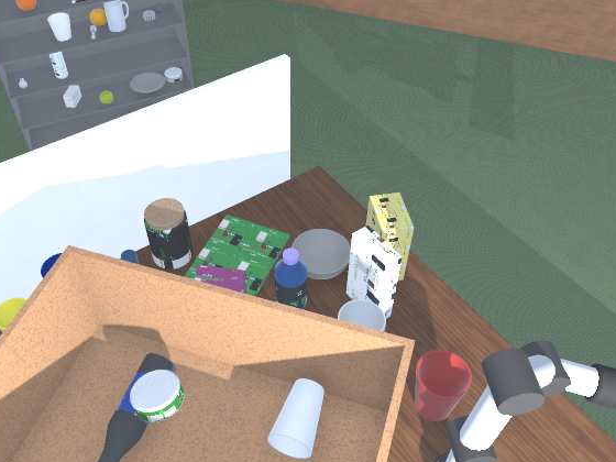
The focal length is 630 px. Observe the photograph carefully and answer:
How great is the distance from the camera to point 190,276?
1285mm

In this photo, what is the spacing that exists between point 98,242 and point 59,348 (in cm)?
41.5

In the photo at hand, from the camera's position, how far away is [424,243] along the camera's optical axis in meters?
2.48

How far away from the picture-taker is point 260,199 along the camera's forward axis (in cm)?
145.5

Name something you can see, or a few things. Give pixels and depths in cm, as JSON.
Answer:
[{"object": "bowl", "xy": [322, 252], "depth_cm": 134.2}, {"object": "bottle", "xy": [124, 426], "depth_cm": 100.8}, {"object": "cup", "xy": [298, 420], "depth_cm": 101.1}]

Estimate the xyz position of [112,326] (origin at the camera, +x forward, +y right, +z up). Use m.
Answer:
(1.199, -0.380, -0.186)

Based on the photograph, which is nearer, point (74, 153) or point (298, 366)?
point (298, 366)

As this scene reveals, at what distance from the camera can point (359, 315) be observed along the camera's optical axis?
116.5cm

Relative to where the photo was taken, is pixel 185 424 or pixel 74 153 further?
pixel 74 153

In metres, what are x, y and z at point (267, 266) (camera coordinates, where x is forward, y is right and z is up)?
(1.307, -0.084, -0.075)

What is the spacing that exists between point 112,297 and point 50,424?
9.52 inches

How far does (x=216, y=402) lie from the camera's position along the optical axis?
3.627ft

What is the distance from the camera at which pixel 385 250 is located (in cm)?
111.9

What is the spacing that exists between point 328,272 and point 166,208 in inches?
14.03

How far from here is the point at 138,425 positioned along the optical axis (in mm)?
1021

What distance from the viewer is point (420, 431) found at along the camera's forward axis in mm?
1084

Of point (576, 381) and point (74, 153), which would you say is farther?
point (74, 153)

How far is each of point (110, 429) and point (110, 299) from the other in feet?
0.77
